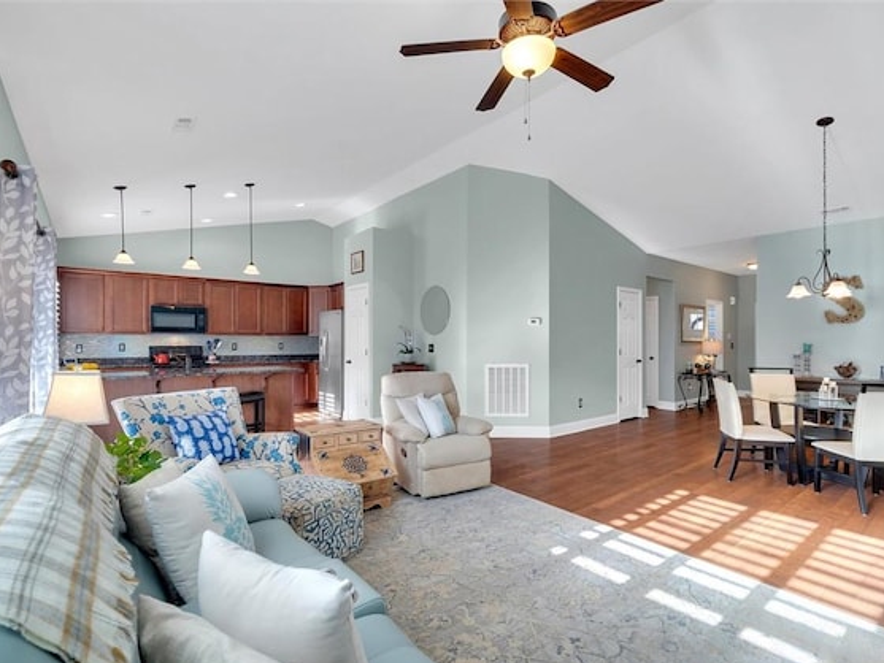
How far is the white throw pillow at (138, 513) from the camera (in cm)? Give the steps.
Opposite edges: (176, 457), (144, 551)
Actual size ≈ 30.0 cm
Size in the image = √((176 - 144)² + (551 - 457)²) = 99 px
Focal length ≈ 480 px
Depth = focal length × actual size / size in the image = 480 × 30.0 / 99 = 145.5 cm
